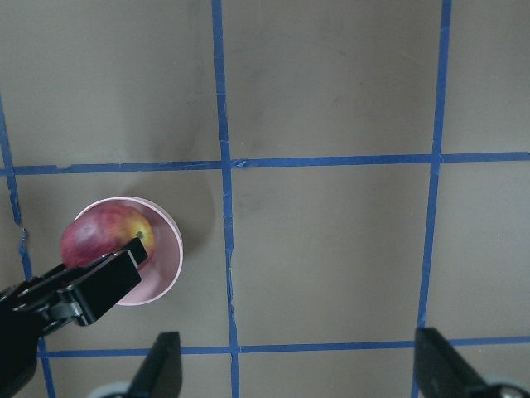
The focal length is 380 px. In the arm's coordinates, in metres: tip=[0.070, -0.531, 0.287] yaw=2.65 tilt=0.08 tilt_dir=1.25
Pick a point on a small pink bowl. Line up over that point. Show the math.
Small pink bowl: at (161, 271)
Where the gripper would land: (275, 205)
Gap right in the image ≈ -0.127 m
Gap up in the image ≈ -0.062 m
Image right, in the arm's axes = (cos(yaw), sin(yaw)) = (cos(2.65), sin(2.65)) = (-0.882, 0.472)
Image up, in the arm's axes = (-sin(yaw), cos(yaw)) = (-0.472, -0.882)
Move = gap right · image right + gap up · image up = -0.127 · (-0.882, 0.472) + (-0.062) · (-0.472, -0.882) = (0.141, -0.005) m
Goal = tip + move = (0.070, -0.531) + (0.141, -0.005) = (0.211, -0.536) m
Length of the move = √(0.141² + (-0.005)²) = 0.141 m
Already lined up (within 0.02 m)? 0.141 ≥ 0.02, so no
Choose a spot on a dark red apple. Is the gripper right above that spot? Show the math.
Dark red apple: at (109, 224)
Where the gripper would land: (275, 205)
Gap right in the image ≈ -0.157 m
Gap up in the image ≈ 0.003 m
Image right, in the arm's axes = (cos(yaw), sin(yaw)) = (cos(2.65), sin(2.65)) = (-0.882, 0.472)
Image up, in the arm's axes = (-sin(yaw), cos(yaw)) = (-0.472, -0.882)
Move = gap right · image right + gap up · image up = -0.157 · (-0.882, 0.472) + 0.003 · (-0.472, -0.882) = (0.137, -0.077) m
Goal = tip + move = (0.070, -0.531) + (0.137, -0.077) = (0.207, -0.608) m
Length of the move = √(0.137² + (-0.077)²) = 0.157 m
Lined up (within 0.02 m)? 0.157 ≥ 0.02, so no
